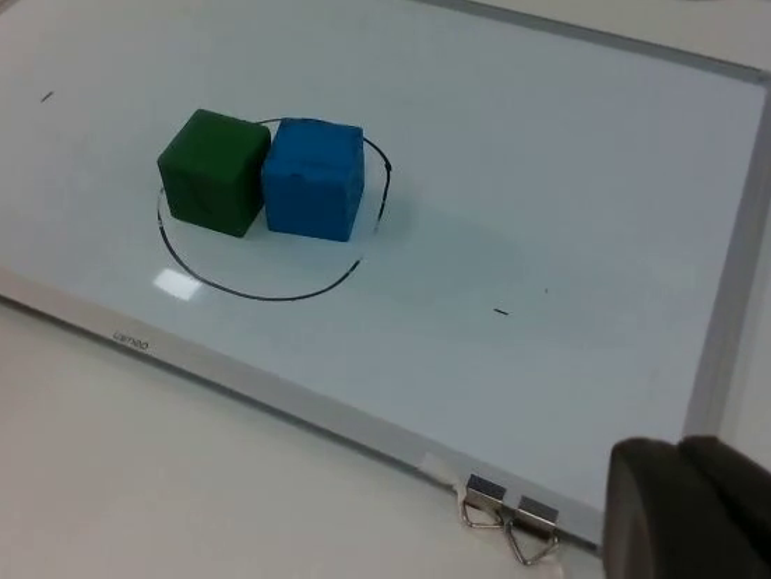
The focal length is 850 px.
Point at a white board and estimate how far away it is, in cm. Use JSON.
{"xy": [571, 169], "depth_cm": 54.7}
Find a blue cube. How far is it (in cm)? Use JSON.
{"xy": [313, 169], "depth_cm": 47.5}
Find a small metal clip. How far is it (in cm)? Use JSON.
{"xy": [534, 516], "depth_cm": 39.0}
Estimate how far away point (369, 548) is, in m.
0.390
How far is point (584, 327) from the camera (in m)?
0.465
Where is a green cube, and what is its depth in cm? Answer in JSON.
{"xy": [211, 165], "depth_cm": 48.3}
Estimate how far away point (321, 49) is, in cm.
64.0
